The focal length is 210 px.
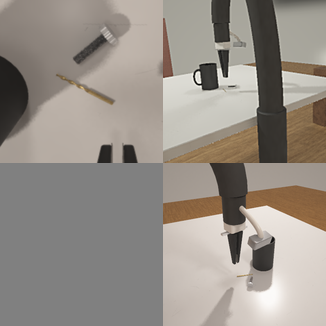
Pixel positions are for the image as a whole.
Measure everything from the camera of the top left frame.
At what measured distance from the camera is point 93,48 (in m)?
0.171

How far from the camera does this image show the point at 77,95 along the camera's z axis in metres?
0.205

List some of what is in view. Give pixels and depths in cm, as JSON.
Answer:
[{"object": "bolt", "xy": [96, 43], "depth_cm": 16.9}]

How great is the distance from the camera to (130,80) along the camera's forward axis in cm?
19.2

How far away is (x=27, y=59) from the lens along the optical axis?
197mm

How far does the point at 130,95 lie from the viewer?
198mm

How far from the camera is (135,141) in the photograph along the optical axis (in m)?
0.219

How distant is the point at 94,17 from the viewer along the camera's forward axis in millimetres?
173
